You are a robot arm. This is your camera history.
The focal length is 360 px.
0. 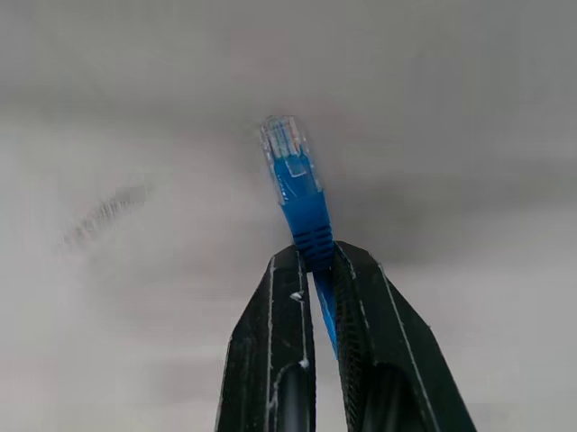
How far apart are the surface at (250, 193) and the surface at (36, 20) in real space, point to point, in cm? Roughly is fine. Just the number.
6
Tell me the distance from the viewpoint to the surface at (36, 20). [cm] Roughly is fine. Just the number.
8
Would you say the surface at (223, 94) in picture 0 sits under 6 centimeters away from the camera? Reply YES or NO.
NO.
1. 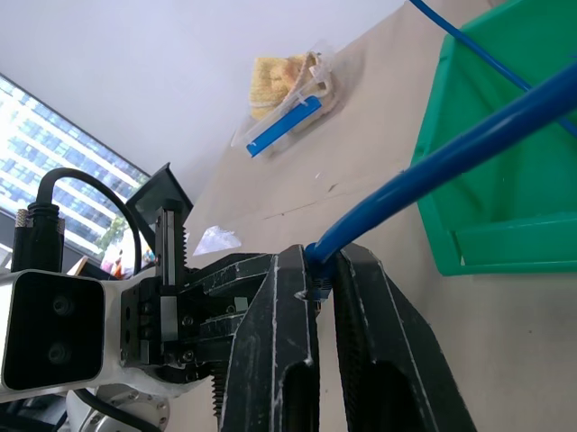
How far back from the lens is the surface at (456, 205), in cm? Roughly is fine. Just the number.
20
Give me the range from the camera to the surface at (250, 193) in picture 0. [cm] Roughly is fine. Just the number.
10
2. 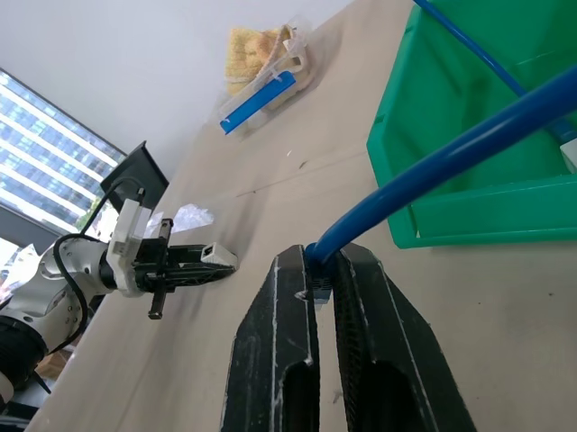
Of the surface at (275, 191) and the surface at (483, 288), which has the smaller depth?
surface at (483, 288)
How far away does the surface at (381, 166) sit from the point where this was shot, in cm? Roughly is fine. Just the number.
19
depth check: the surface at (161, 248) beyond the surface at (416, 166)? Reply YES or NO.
YES.
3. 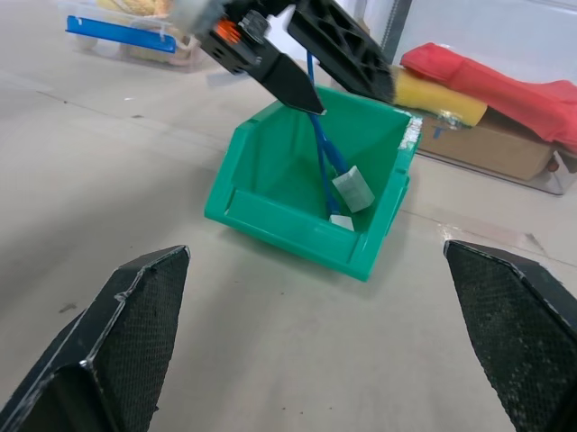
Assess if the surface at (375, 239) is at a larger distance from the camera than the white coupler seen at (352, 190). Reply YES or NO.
NO.
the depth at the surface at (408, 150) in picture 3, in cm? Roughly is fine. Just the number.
25
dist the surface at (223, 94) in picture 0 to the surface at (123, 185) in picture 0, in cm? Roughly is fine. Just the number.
4
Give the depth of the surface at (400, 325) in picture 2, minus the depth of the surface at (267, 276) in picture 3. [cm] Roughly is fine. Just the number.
-17
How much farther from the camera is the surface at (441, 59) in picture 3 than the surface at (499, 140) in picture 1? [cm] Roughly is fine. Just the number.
33
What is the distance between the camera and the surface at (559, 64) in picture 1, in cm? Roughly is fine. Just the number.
23
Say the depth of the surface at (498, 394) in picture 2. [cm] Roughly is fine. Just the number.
15
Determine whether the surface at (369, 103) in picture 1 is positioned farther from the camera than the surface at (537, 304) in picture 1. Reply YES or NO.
YES.
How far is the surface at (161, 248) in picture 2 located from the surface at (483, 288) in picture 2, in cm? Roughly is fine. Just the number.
29
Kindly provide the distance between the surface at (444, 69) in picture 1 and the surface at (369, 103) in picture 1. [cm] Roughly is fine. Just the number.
24
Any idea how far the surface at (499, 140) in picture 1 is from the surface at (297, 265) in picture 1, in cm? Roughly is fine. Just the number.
4
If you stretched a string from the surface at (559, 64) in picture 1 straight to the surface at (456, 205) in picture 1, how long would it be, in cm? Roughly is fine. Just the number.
13
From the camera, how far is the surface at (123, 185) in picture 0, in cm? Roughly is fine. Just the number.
10
